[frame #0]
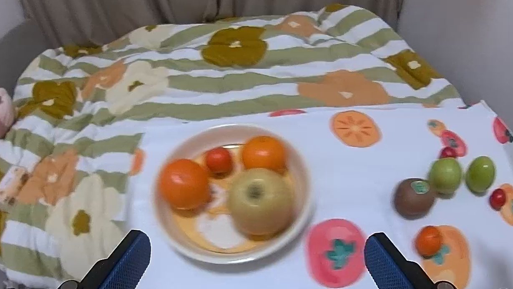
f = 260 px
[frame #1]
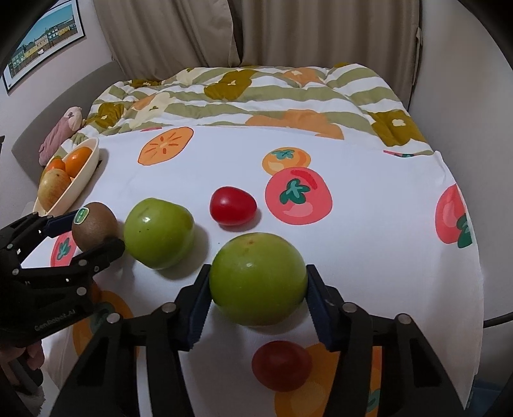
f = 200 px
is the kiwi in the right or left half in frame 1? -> left
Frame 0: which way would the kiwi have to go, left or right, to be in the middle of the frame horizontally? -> left
